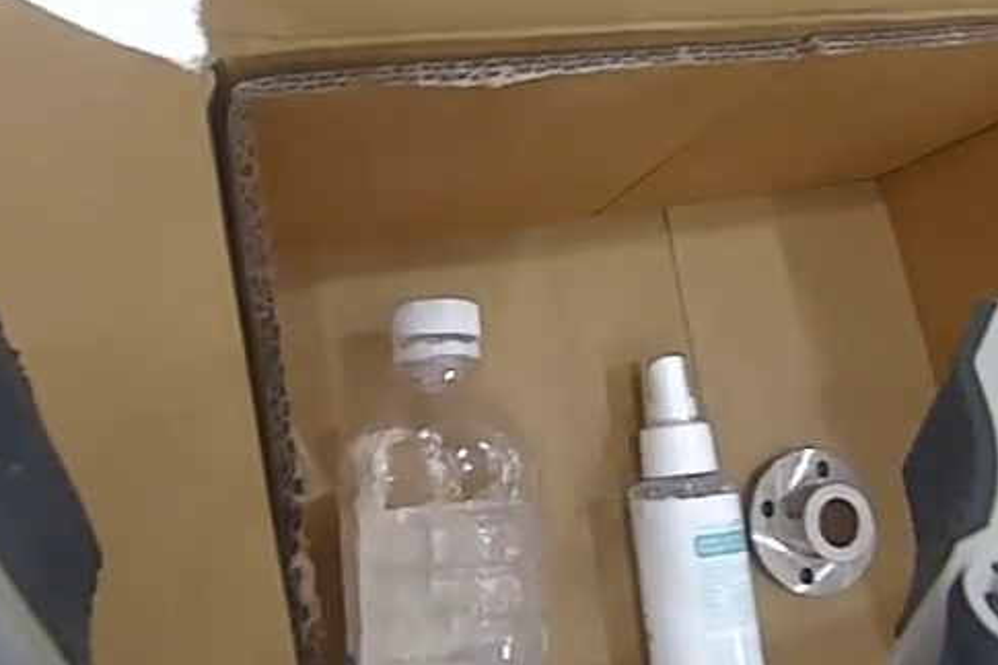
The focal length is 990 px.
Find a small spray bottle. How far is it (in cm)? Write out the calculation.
Position in the image: (686, 515)
Edges: (636, 560), (748, 544)
Span in the image = sqrt((748 - 636)^2 + (560 - 544)^2) = 113 px
Physical span ≈ 3.9 cm
Depth = focal length * physical span / span in the image = 990 * 3.9 / 113 = 34.2 cm
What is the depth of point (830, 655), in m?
0.38
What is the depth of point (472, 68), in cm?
22.8
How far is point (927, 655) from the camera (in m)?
0.08
